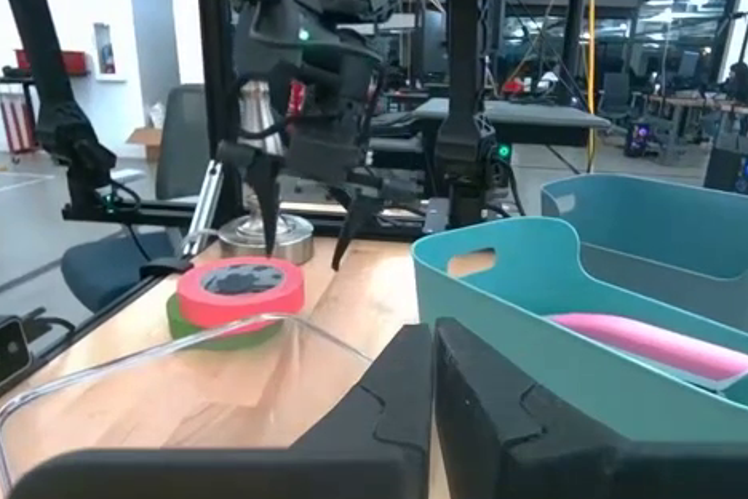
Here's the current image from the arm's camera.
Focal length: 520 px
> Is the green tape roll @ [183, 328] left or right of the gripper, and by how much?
From here, 19.5 cm left.
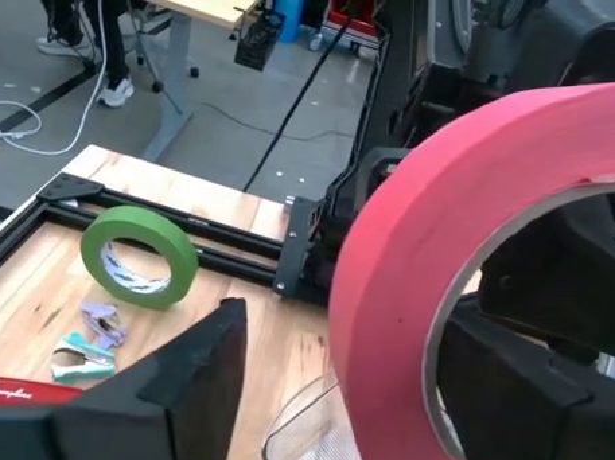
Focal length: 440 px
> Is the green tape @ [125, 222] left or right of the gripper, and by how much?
From here, 18.3 cm left.
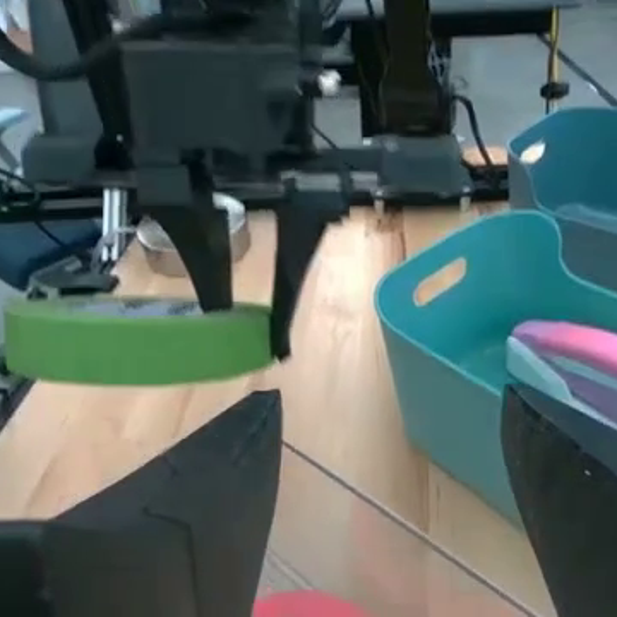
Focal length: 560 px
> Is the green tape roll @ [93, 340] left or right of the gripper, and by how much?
From here, 10.7 cm left.
